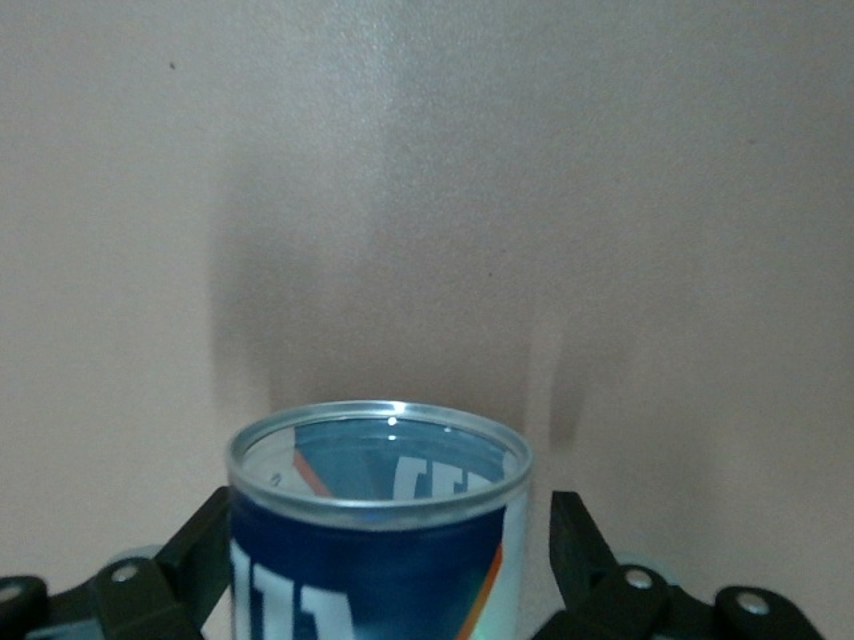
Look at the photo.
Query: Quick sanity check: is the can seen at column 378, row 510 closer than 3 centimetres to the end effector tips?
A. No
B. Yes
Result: A.
